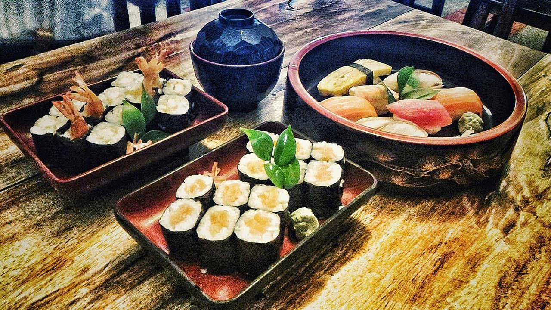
The surface at column 199, row 245 lies at roughly 32.5 cm from the camera.
The blue ceramic bowl at column 238, row 80 has a depth from the camera of 46.1 cm.
Depth comparison of the nigiri sushi at column 352, row 76 and the small green leaf sprig at column 281, row 156: the farther is the nigiri sushi.
The straight-line distance between the small green leaf sprig at column 281, row 156 and the blue ceramic bowl at column 238, row 80 is 13.2 cm.
From where the picture was taken, the sushi roll at column 257, row 241 is about 31.7 cm away.
The depth of the surface at column 377, row 148 minus the depth of the red rimmed rectangular tray at column 231, row 285 comes out to 5.2 cm.
The distance between the lens and the surface at column 321, row 171 is 36.9 cm.
The depth of the surface at column 127, row 114 is 39.0 cm.
